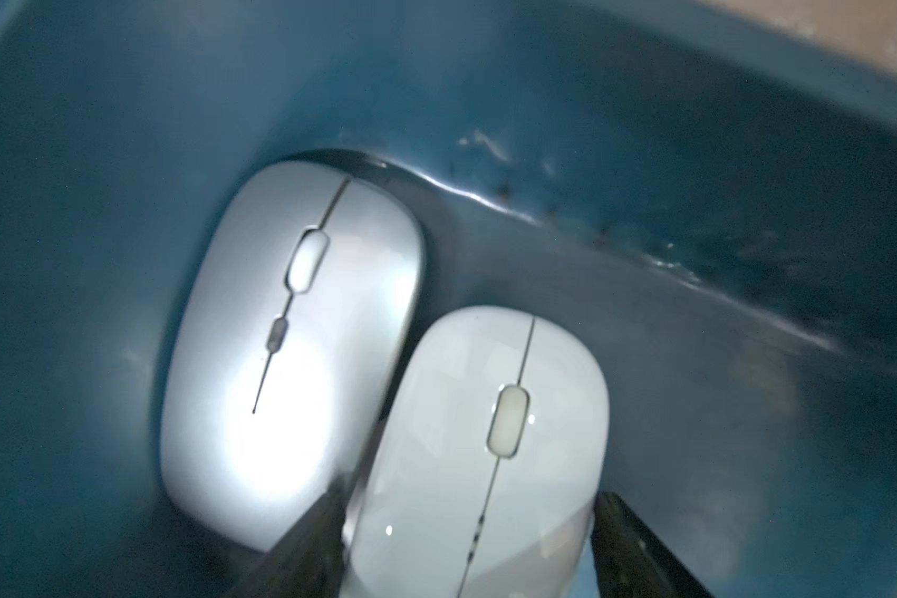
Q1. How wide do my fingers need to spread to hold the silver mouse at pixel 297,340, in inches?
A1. 2.3 inches

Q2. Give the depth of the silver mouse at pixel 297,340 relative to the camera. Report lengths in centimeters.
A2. 9.1 centimeters

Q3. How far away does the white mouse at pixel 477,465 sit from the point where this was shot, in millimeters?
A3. 82 millimeters

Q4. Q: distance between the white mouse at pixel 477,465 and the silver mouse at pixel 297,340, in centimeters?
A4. 5.4 centimeters

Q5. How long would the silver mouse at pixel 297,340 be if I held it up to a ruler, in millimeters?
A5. 100 millimeters

